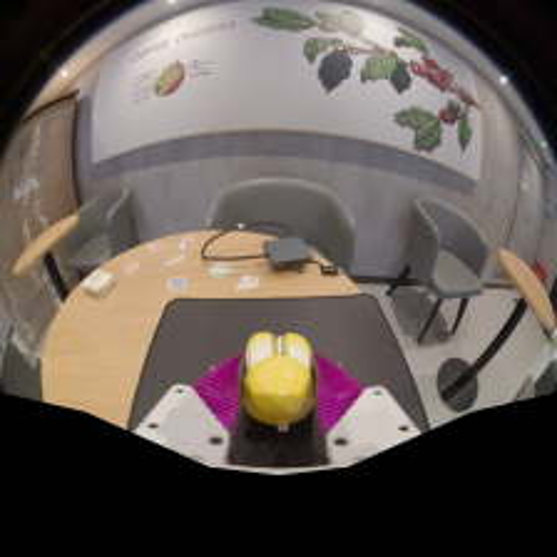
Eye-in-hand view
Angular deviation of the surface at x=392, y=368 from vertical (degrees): 89 deg
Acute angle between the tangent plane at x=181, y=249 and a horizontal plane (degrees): 0 deg
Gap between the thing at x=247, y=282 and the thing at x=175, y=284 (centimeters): 8cm
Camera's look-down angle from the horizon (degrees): 38 deg
